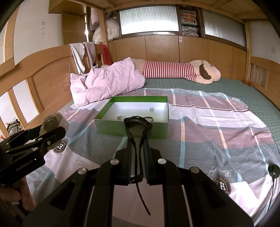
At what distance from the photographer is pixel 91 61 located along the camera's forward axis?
2.796ft

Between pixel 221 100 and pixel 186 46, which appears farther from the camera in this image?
pixel 186 46

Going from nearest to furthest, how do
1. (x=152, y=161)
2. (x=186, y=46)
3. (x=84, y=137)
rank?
(x=152, y=161)
(x=84, y=137)
(x=186, y=46)

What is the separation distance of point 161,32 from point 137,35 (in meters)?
0.289

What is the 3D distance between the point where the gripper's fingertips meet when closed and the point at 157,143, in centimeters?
23.9

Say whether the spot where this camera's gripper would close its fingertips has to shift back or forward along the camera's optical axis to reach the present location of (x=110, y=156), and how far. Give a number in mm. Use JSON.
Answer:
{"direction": "forward", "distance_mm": 193}

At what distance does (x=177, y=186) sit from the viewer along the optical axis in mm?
46

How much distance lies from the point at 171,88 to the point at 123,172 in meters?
0.733

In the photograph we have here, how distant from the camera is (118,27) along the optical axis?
1007 millimetres

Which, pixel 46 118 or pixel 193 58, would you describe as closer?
pixel 46 118

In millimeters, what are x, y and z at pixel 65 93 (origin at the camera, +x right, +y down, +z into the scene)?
(-526, -144, 636)

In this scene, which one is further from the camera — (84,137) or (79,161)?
(84,137)

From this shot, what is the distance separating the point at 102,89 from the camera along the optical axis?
661 millimetres

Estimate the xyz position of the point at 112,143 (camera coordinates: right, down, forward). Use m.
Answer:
(-0.095, 0.106, 0.371)

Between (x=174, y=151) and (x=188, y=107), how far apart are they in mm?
288

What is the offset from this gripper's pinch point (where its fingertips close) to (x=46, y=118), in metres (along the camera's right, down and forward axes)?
(-0.161, -0.028, 0.008)

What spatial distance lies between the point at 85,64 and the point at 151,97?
2.341 feet

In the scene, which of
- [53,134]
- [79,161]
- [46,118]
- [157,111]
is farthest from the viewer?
[157,111]

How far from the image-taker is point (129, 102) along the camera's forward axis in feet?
1.784

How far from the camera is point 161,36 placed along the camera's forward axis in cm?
96.5

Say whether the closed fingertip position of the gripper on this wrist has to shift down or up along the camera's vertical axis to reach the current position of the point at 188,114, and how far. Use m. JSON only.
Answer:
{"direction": "up", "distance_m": 0.034}

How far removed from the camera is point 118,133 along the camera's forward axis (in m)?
0.394

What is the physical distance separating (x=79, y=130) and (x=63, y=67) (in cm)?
51.0

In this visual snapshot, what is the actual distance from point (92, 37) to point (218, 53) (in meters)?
1.618

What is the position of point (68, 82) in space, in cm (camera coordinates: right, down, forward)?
(-51.9, -23.1, 65.8)

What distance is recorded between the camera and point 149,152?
87mm

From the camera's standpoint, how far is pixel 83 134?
0.418m
